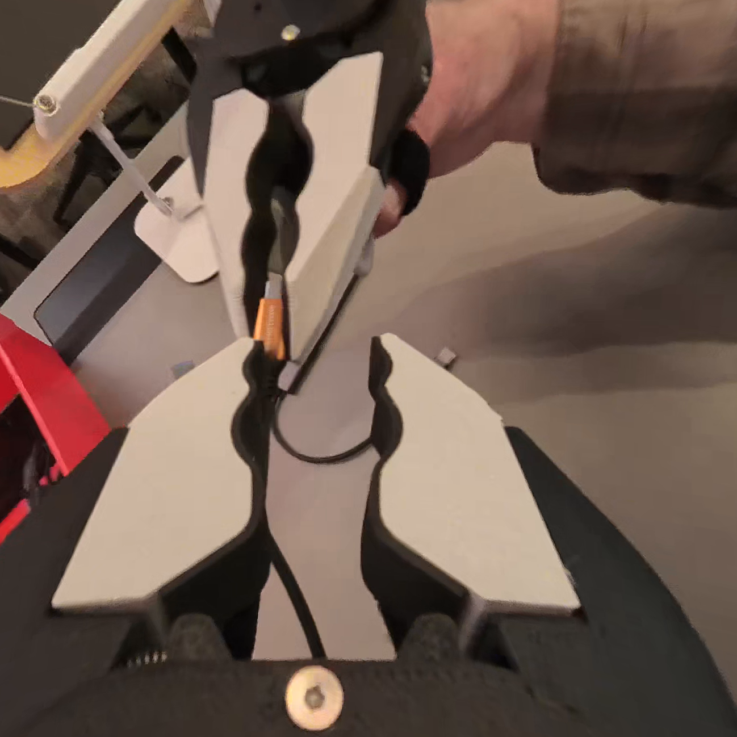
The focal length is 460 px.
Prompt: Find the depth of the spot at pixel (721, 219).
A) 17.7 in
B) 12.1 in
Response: B) 12.1 in

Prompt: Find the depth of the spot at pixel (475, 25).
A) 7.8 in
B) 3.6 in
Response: A) 7.8 in

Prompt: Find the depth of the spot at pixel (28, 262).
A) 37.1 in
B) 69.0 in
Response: B) 69.0 in

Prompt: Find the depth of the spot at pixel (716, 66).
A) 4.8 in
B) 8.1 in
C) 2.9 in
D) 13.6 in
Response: B) 8.1 in

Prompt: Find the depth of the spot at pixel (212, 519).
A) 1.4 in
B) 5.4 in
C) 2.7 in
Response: C) 2.7 in

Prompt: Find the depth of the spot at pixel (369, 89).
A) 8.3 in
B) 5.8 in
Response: B) 5.8 in

